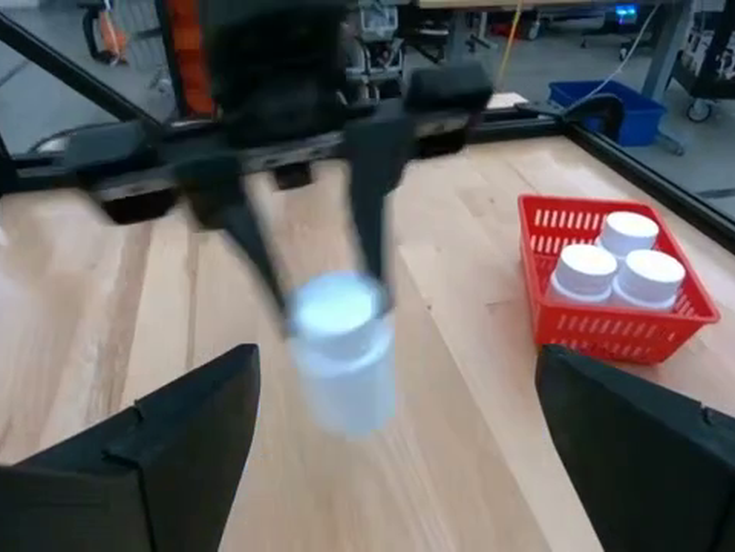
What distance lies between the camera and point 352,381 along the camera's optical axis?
7.68 inches

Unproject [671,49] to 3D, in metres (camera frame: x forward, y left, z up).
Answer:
(2.728, -1.649, 1.227)

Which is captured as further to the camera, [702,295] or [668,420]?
[702,295]

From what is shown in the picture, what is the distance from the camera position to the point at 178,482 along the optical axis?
67mm

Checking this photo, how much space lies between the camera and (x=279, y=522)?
0.267 m

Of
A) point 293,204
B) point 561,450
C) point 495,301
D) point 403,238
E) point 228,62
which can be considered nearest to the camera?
point 561,450

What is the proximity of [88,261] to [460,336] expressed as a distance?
0.352 m

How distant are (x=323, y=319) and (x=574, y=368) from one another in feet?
0.368

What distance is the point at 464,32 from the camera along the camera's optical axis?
2.338 m

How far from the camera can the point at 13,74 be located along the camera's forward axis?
135.35 inches

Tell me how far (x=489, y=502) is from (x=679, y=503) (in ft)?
0.764

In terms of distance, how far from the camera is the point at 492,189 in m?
0.572

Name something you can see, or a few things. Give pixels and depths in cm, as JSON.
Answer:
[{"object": "basket", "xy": [614, 308], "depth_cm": 32.6}]

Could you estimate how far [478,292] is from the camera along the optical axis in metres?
0.425

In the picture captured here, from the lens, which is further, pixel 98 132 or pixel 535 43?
pixel 535 43

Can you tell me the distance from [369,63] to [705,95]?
215.5 cm

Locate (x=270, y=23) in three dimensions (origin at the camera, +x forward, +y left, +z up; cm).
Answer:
(16.8, 3.4, 8.7)

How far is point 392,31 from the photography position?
2.045 meters
